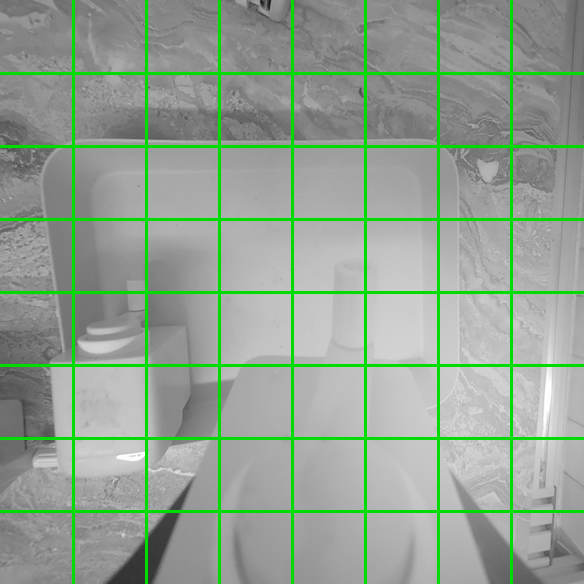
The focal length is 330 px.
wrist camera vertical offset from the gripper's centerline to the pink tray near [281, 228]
Up 12 mm
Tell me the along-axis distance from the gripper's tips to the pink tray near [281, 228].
189 mm
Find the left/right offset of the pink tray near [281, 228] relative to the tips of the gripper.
Left 36 mm
